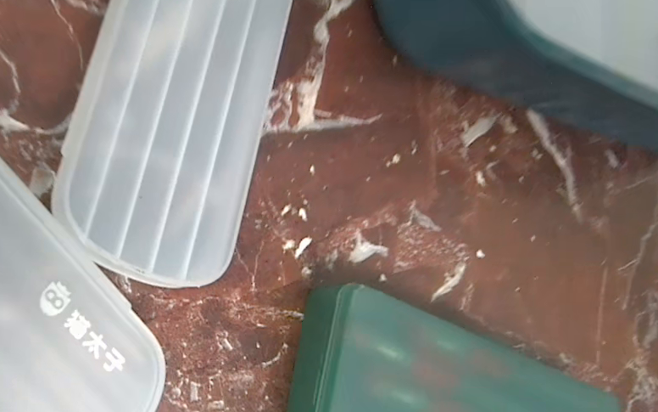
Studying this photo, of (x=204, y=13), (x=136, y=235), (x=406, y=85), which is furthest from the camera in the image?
(x=406, y=85)

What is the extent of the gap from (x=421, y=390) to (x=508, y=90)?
0.158 m

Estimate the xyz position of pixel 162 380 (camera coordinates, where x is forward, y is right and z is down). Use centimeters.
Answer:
(21.2, -6.3, 6.3)

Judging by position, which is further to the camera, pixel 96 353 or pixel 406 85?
pixel 406 85

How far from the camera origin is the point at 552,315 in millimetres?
400

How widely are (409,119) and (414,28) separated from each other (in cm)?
5.1

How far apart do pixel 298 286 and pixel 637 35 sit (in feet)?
0.950

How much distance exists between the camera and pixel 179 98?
234 mm

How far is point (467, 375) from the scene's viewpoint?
0.303 metres

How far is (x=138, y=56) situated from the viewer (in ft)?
0.738

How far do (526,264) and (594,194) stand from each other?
0.088 metres

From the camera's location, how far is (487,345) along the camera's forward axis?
1.029ft

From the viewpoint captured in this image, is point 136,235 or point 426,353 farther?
point 426,353

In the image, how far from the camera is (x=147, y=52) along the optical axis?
0.748ft

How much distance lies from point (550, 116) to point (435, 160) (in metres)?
0.085

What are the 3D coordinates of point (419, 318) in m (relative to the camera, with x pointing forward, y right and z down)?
(0.282, 0.035, 0.047)

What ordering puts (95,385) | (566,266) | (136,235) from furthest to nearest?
(566,266) > (136,235) > (95,385)

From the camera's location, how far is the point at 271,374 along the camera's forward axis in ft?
0.851

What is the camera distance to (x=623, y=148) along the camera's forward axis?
0.480m

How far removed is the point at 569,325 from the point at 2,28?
36.0 centimetres

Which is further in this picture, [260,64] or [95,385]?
[260,64]

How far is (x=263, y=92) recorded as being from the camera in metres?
0.267

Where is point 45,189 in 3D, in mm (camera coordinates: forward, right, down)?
(198, -107, -6)
